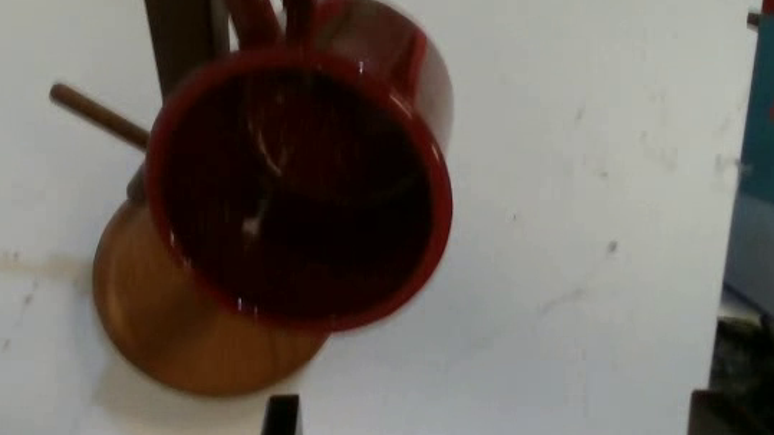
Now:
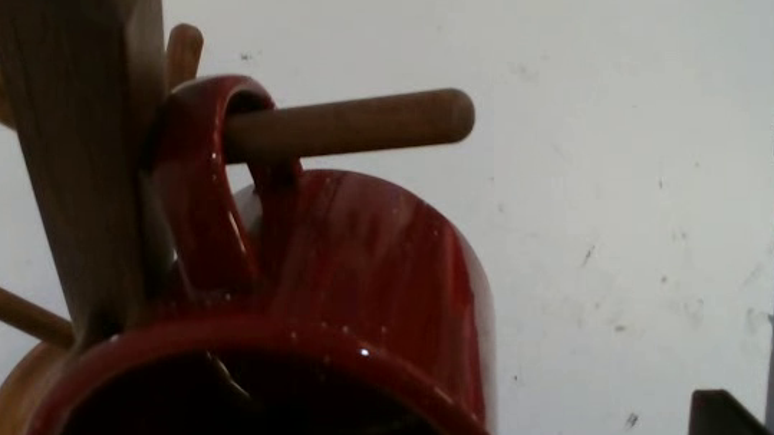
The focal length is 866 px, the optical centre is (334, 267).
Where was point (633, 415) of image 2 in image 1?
[613, 242]
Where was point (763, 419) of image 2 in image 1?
[725, 242]
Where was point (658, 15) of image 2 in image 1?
out of view
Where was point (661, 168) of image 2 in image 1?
[643, 43]
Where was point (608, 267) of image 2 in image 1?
[595, 126]
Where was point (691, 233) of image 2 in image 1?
[668, 95]
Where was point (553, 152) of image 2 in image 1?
[549, 34]
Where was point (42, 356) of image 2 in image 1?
[135, 204]
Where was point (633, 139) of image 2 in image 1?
[620, 20]
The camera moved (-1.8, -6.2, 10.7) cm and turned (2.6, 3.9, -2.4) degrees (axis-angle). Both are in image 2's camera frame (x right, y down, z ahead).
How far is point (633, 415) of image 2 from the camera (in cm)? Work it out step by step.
Match in image 1: (613, 242)
Lens distortion: small
Without the rotation = (613, 242) rotated by (-2.6, -3.9, 2.4) degrees = (549, 292)
Shift in y = 292 - 415 = -123 px
Pixels from centre = 292 - 267 = 25 px
Depth = (focal length * move down - pixels from centre * move ahead) / shift = (866 * (-6.2) - 25 * 10.7) / (-123) = (-5369.2 - 267.5) / (-123) = -5636.7 / (-123) = 45.8 cm
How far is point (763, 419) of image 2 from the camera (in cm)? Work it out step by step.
Match in image 1: (725, 242)
Lens distortion: small
Without the rotation = (725, 242) rotated by (-2.6, -3.9, 2.4) degrees = (656, 296)
Shift in y = 296 - 419 = -123 px
Pixels from centre = 296 - 267 = 29 px
Depth = (focal length * move down - pixels from centre * move ahead) / shift = (866 * (-6.2) - 29 * 10.7) / (-123) = (-5369.2 - 310.3) / (-123) = -5679.5 / (-123) = 46.2 cm
